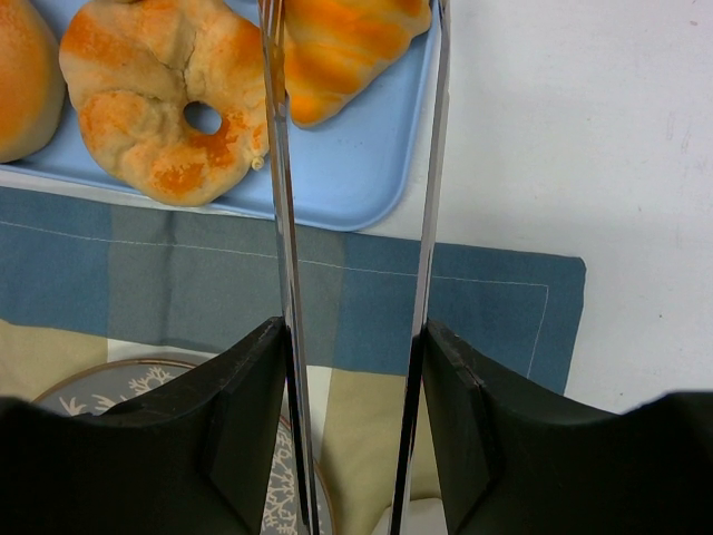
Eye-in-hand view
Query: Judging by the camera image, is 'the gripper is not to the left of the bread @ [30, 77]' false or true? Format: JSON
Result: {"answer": "true"}
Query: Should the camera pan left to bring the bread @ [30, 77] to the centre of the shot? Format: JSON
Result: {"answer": "yes"}
